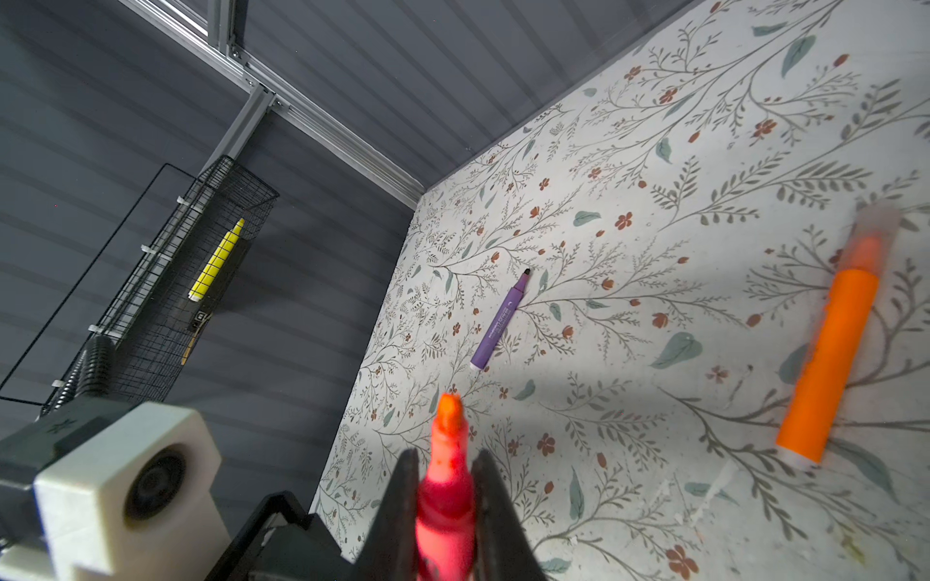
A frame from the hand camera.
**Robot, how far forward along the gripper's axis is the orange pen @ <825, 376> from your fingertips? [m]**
Approximately 0.059 meters.

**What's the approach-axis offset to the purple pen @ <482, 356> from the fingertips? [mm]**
Approximately 229 millimeters.

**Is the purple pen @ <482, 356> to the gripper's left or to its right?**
Right.

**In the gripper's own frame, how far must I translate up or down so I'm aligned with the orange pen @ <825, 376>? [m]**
Down: 0.022 meters.

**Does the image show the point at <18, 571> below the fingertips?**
Yes.

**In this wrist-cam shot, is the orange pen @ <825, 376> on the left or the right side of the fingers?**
Right.

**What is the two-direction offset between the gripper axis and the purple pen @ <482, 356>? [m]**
Right: 0.042 meters, down: 0.144 meters.

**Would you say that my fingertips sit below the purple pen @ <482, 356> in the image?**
Yes.

